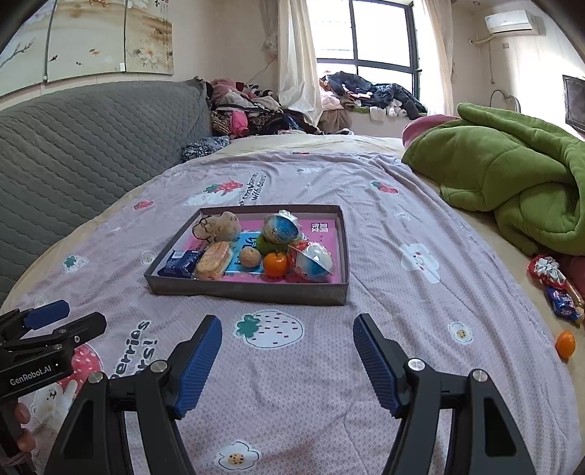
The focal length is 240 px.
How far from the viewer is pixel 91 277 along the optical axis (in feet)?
1.11

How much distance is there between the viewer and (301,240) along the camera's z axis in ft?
1.05

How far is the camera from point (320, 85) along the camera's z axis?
7.975 feet

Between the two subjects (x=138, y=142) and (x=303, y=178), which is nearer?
(x=303, y=178)

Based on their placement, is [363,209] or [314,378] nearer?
[314,378]

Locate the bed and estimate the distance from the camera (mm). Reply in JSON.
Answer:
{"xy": [329, 378], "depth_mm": 193}

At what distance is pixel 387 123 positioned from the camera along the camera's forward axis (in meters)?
2.46

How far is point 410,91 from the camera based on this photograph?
2661mm

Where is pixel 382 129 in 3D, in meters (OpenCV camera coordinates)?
(1.078, -1.325, 2.501)

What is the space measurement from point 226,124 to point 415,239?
1.75 m

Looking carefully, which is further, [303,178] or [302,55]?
[302,55]

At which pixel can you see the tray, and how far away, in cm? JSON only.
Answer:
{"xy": [248, 291], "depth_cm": 29.1}

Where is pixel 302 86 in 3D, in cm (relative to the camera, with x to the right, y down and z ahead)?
(10.7, -159.3, 211.8)

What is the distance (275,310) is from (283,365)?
0.263 ft

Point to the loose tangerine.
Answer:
(565, 344)

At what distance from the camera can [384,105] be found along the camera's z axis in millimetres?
2366

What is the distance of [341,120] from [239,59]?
1.43 m

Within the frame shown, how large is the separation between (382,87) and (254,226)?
299.2 cm

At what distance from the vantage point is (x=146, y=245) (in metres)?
0.43

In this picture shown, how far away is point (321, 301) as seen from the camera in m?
0.28
